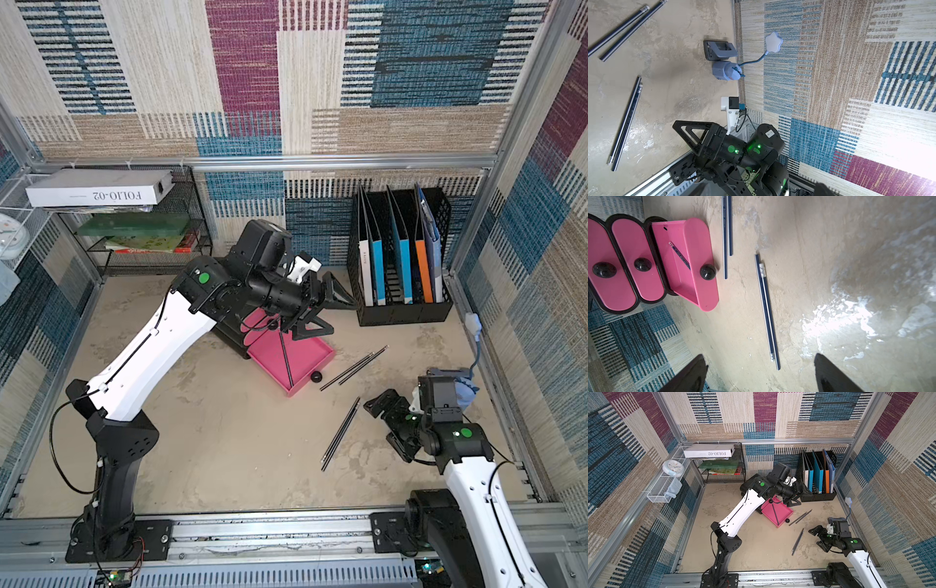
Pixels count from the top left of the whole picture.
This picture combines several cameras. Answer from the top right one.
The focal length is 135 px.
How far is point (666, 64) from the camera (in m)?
0.34
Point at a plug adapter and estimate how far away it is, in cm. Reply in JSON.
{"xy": [725, 70], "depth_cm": 43.9}
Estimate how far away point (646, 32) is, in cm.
29.9
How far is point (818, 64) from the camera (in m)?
0.46
